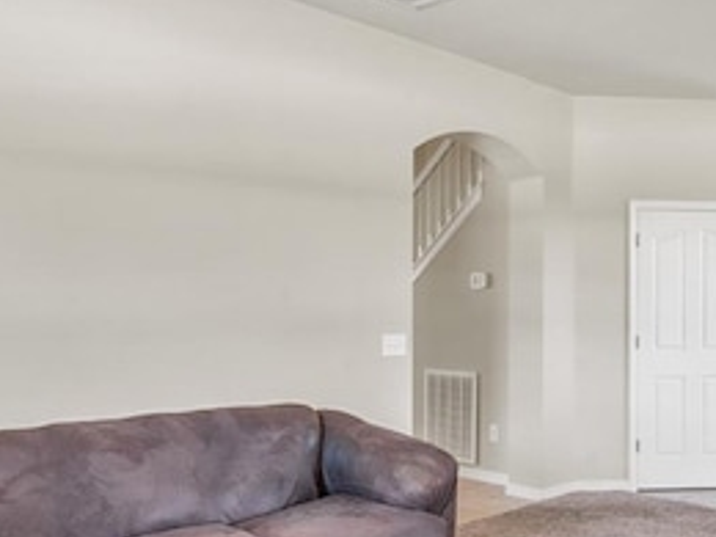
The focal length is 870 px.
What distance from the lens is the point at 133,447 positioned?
136 inches

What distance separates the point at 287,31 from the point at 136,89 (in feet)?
2.63

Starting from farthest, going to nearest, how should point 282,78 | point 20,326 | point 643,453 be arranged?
point 643,453 → point 282,78 → point 20,326

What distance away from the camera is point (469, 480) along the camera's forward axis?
6.03 metres

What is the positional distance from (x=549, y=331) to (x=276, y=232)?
2.15 meters

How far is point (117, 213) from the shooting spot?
374 centimetres

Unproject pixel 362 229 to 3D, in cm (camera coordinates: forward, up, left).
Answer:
(448, 19, -4)

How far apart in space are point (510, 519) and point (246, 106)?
2.66 metres

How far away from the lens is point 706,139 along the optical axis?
5.64 m

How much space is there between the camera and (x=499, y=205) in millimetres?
6006

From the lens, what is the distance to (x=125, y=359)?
3.72 metres

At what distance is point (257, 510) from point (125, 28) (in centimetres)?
199

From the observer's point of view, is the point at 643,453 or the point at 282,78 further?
the point at 643,453

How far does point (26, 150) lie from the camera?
11.6 ft

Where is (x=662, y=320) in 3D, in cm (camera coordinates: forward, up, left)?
(561, -35, -205)

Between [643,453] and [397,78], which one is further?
[643,453]

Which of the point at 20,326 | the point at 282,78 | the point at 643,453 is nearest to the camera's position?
the point at 20,326

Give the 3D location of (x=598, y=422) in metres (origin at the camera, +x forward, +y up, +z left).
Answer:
(5.61, -1.03, -1.61)

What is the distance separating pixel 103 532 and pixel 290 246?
1509 mm

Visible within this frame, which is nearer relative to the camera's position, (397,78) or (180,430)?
(180,430)

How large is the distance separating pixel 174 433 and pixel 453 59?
2.58 meters

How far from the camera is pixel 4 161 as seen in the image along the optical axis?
349cm

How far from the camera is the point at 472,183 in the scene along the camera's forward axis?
20.6 feet
